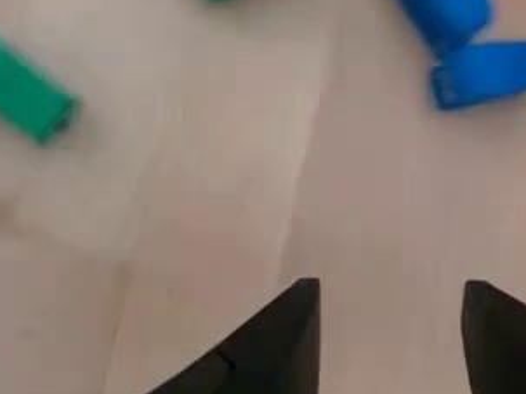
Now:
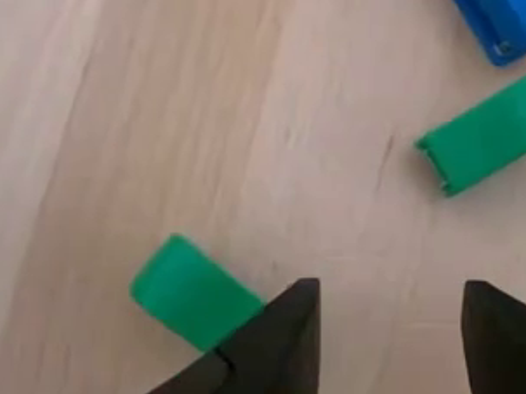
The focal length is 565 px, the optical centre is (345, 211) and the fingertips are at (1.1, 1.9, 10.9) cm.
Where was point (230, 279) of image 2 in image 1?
[28, 68]
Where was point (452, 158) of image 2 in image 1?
out of view
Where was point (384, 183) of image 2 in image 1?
out of view
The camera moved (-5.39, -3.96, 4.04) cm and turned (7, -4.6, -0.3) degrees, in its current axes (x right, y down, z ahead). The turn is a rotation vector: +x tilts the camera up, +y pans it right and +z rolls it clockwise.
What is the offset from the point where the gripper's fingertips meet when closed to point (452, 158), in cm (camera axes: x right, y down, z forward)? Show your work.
In image 1: out of view, so can't triangulate
Depth ≈ 14.1 cm
Right of the camera = (x - centre x) · depth / focal length = (452 - 345) · 14.1 / 565 = 2.7 cm
Down from the camera = (y - centre y) · depth / focal length = (158 - 211) · 14.1 / 565 = -1.3 cm
Offset = (right, down, depth) - fingertips = (2.7, -1.3, 14.1) - (1.1, 1.9, 10.9) = (1.6, -3.2, 3.2) cm
Would closing now pinch that exact spot? no
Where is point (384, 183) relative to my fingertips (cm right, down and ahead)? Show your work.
In image 1: out of view, so can't triangulate
Depth ≈ 15.2 cm
Right of the camera = (x - centre x) · depth / focal length = (384 - 345) · 15.2 / 565 = 1.0 cm
Down from the camera = (y - centre y) · depth / focal length = (183 - 211) · 15.2 / 565 = -0.8 cm
Offset = (right, down, depth) - fingertips = (1.0, -0.8, 15.2) - (1.1, 1.9, 10.9) = (-0.1, -2.7, 4.3) cm
Would closing now pinch that exact spot? no
